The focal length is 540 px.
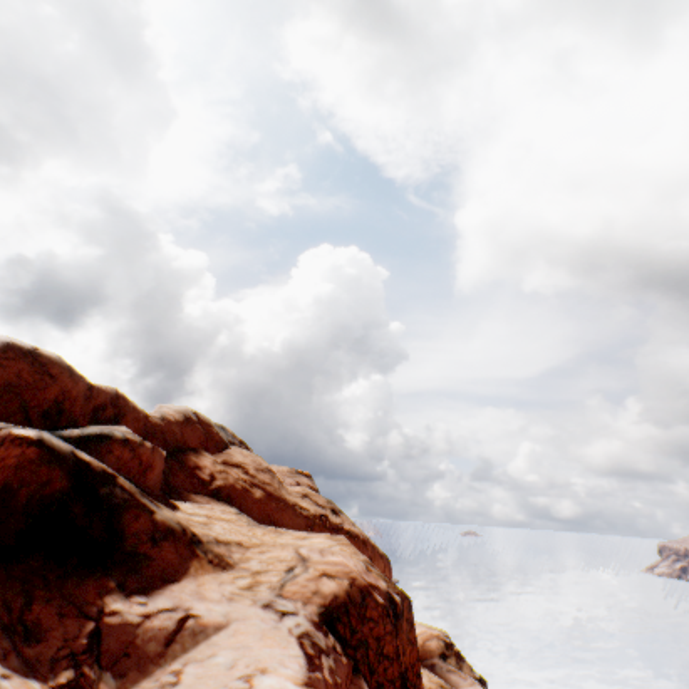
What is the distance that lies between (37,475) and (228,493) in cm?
1470

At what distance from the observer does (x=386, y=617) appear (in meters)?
21.5

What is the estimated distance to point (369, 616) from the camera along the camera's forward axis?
2100cm

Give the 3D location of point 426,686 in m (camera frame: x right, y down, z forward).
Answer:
(4.25, 17.16, 29.15)

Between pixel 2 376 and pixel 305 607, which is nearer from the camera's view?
pixel 305 607

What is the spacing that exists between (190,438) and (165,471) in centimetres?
427

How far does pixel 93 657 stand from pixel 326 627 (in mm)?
7503

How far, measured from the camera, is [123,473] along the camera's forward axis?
80.3 ft

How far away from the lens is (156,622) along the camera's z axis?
56.4ft

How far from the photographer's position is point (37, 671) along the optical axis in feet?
45.8

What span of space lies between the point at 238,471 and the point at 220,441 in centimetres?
316

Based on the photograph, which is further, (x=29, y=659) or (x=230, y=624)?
(x=230, y=624)

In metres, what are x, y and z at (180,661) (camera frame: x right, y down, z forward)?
(-4.63, 8.90, 16.51)

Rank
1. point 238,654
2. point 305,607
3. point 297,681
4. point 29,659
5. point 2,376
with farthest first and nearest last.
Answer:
point 2,376
point 305,607
point 238,654
point 297,681
point 29,659

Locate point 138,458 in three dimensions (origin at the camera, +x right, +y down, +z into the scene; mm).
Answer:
(-9255, 5002, 25257)

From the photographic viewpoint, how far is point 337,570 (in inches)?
881

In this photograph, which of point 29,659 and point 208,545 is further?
point 208,545

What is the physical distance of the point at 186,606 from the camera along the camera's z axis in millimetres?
18304

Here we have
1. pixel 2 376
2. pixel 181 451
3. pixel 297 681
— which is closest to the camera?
pixel 297 681

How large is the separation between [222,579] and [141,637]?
14.6 ft

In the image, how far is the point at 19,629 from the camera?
1489 centimetres

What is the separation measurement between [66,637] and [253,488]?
19325 mm

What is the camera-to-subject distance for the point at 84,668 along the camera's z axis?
581 inches
